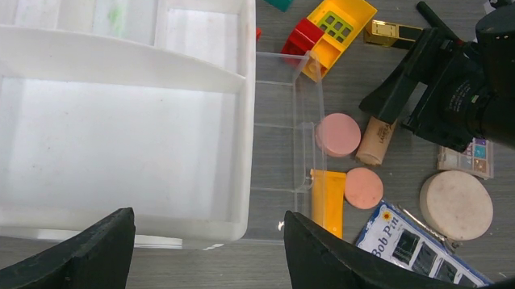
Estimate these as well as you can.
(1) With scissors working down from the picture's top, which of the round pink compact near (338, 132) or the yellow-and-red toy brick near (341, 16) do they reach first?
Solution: the yellow-and-red toy brick
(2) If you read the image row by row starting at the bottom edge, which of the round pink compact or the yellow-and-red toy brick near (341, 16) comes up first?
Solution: the round pink compact
